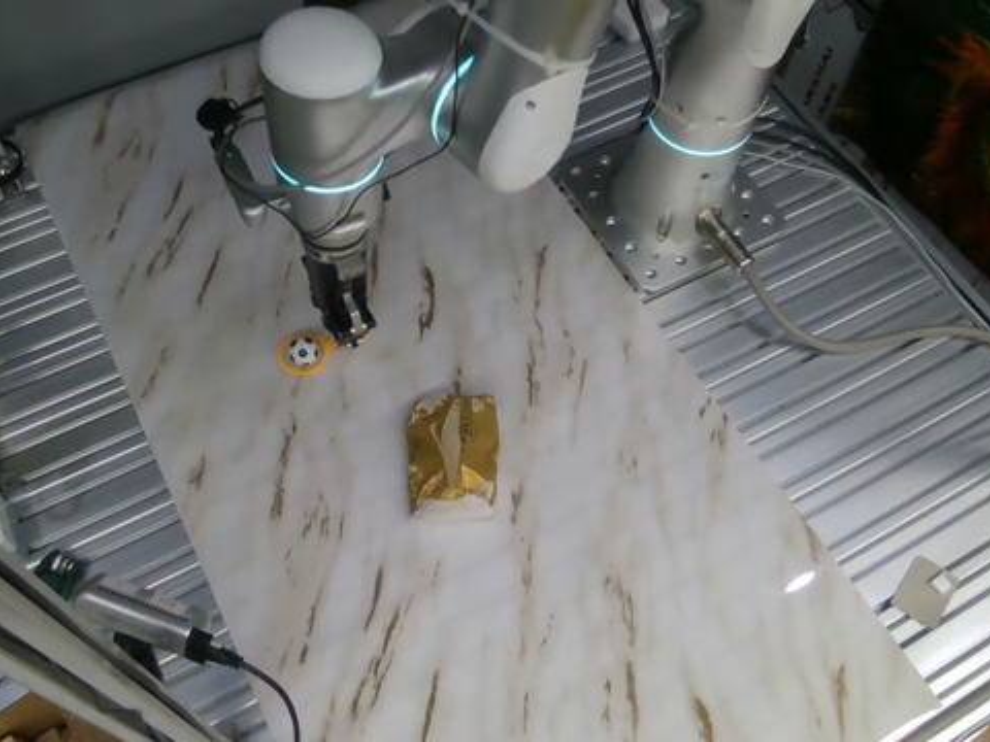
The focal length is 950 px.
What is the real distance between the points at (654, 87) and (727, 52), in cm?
12.4
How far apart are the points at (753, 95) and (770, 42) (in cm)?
8.7
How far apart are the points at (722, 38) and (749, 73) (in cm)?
5.4
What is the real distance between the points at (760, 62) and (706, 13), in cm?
7.9
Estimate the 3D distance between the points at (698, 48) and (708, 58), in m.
0.015
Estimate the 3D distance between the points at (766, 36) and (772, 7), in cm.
4.1
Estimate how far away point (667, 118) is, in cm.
106.8
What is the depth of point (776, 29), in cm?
91.9
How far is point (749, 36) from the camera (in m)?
0.924
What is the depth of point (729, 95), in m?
1.006
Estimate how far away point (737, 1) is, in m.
0.896
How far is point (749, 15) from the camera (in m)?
0.899
